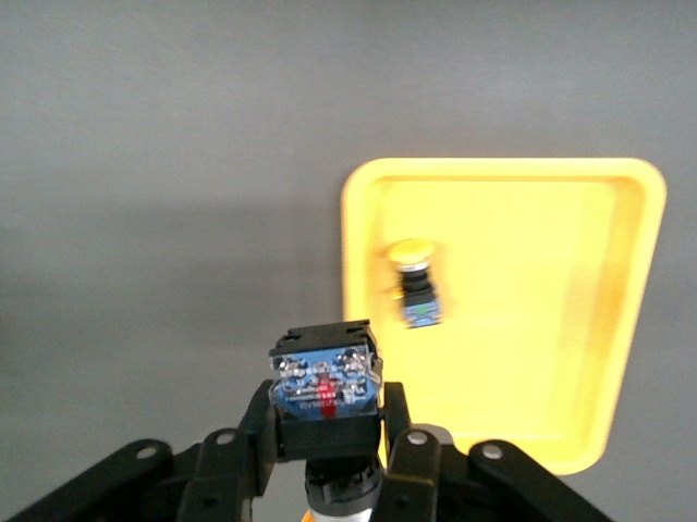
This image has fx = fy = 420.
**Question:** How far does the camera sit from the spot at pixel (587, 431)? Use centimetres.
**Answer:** 44 cm.

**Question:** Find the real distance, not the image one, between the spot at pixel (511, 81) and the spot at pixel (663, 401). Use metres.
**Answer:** 0.37 m.

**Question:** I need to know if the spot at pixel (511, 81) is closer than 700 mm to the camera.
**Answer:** Yes.

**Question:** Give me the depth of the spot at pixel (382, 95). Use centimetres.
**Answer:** 36 cm.

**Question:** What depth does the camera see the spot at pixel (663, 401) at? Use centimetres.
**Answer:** 44 cm.

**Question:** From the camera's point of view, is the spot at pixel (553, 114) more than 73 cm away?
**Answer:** No.

